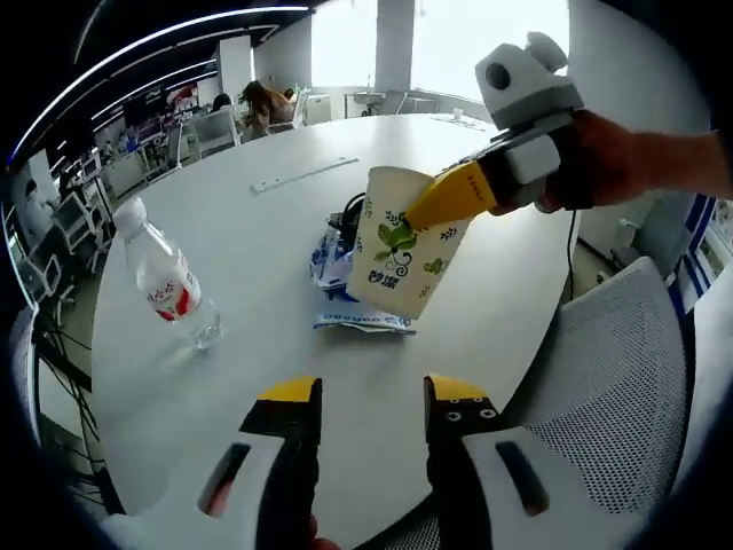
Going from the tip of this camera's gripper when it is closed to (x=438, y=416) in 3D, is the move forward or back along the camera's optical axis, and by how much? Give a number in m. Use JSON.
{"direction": "back", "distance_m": 0.055}

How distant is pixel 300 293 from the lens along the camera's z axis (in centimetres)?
27.6

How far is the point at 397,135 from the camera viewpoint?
827 millimetres

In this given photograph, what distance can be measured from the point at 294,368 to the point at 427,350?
13.2 cm

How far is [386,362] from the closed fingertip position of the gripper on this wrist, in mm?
103

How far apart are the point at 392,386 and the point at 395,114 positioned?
5.275 ft

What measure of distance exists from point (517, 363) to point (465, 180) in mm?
210

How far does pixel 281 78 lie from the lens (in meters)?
3.580

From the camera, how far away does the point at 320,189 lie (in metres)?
0.467

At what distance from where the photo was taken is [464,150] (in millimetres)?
743

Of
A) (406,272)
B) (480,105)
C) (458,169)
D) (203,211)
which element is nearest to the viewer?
(458,169)

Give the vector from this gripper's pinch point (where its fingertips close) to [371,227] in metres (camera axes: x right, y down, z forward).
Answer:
(0.001, -0.076, 0.010)

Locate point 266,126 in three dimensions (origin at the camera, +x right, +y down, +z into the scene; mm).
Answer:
(-1085, -1480, 1936)

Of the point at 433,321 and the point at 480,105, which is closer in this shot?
the point at 433,321

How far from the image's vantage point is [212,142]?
1.729 metres

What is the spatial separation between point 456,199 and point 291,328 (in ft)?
0.679

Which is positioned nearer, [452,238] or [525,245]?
[452,238]

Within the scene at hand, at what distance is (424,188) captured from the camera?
122 mm

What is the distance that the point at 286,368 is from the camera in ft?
0.689

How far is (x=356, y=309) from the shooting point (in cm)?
25.3

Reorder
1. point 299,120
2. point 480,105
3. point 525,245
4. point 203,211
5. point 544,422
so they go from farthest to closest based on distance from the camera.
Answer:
1. point 299,120
2. point 480,105
3. point 203,211
4. point 525,245
5. point 544,422

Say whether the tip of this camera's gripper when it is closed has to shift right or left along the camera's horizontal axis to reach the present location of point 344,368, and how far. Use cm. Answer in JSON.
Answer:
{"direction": "left", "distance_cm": 2.5}

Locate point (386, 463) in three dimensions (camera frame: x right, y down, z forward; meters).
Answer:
(0.010, 0.155, 0.152)

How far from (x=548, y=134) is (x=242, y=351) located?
1.014ft

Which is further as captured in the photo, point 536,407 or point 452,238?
point 536,407

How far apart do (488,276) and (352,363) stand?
8.42 inches

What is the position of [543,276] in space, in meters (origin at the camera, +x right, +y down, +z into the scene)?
(0.264, 0.005, 0.308)
